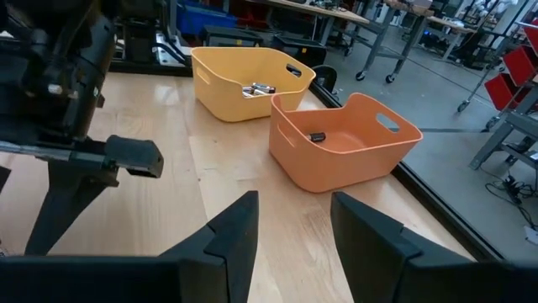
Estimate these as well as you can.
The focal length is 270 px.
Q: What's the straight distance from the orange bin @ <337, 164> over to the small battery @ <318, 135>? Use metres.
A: Roughly 0.136 m.
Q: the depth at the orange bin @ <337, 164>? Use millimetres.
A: Roughly 327 mm.
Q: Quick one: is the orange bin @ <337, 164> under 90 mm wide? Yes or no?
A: No.
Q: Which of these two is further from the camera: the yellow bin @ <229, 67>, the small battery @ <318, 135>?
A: The yellow bin is deeper.
